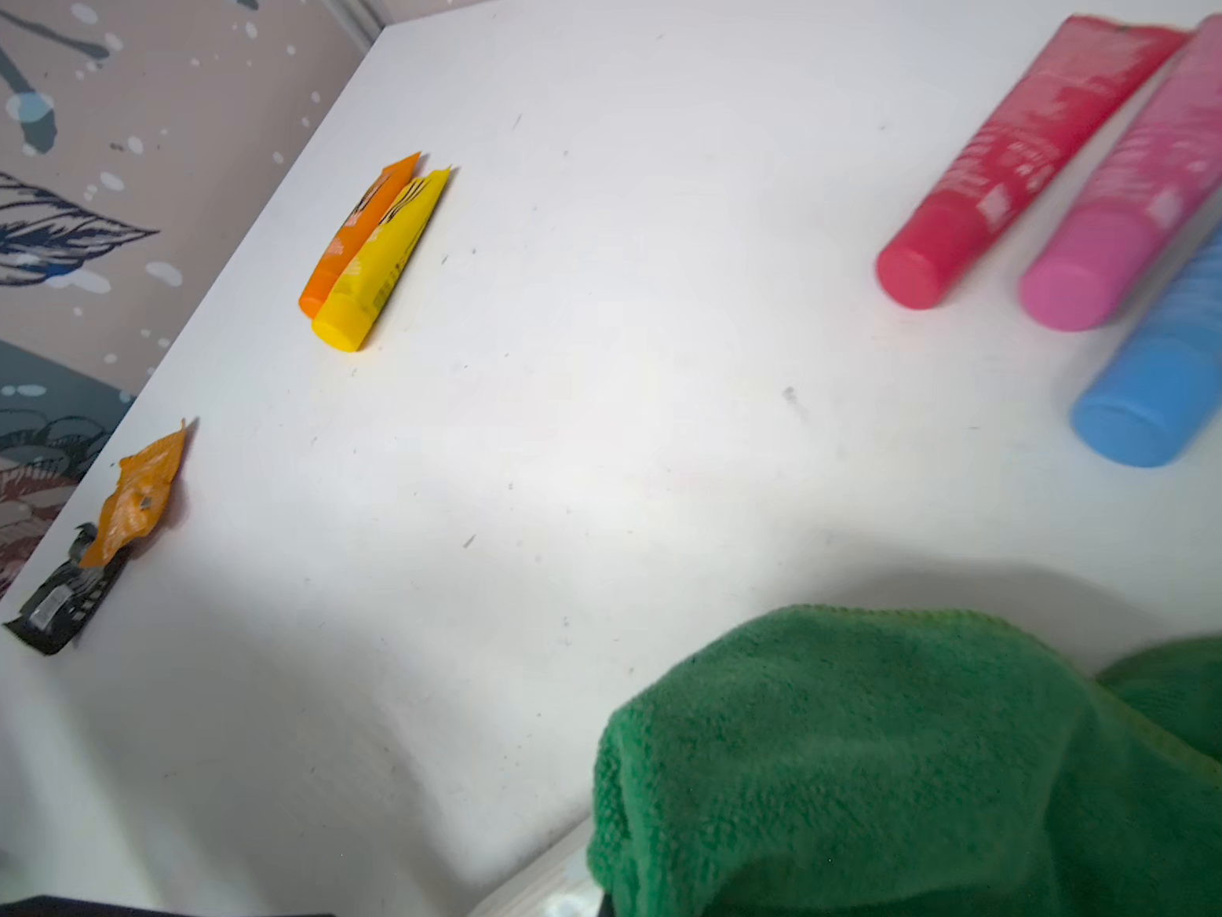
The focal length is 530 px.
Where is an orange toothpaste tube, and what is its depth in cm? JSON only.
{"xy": [384, 191], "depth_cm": 37.5}
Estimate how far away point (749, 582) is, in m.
0.191
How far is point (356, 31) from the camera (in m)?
0.584
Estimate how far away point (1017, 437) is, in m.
0.175
